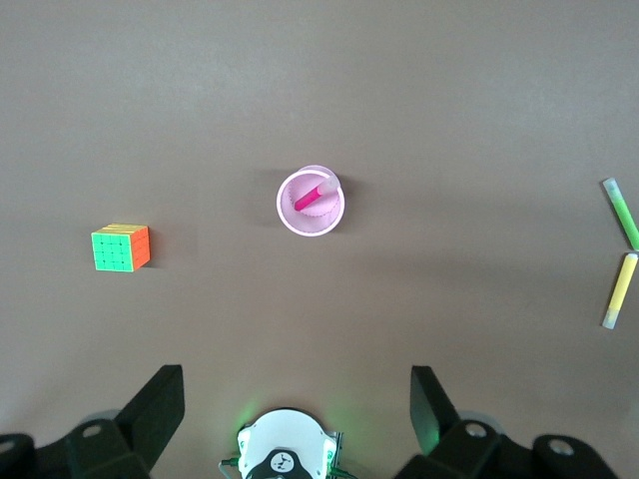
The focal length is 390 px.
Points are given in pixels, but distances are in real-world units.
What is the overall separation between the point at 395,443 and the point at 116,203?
67.3 cm

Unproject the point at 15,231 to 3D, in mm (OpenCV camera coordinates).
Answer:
(-516, -21, 645)

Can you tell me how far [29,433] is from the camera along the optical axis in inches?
30.39

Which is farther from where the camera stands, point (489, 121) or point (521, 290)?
point (521, 290)

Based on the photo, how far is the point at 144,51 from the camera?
55.8 cm

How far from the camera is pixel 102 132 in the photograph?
0.594 m

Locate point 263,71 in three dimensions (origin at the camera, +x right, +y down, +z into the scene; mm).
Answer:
(-86, -251, 561)

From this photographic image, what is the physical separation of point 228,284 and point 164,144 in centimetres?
24.9

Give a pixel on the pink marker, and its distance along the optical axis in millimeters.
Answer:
[311, 196], 554 millimeters

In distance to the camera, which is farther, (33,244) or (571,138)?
(33,244)

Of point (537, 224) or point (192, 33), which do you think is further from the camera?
point (537, 224)

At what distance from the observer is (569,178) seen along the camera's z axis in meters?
0.591

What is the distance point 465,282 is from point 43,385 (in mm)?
809

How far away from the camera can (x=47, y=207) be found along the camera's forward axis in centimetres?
63.2

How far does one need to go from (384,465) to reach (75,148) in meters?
0.801

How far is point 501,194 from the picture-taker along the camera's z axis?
0.601m

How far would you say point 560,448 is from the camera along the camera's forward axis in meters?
0.094

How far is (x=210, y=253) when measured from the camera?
648mm
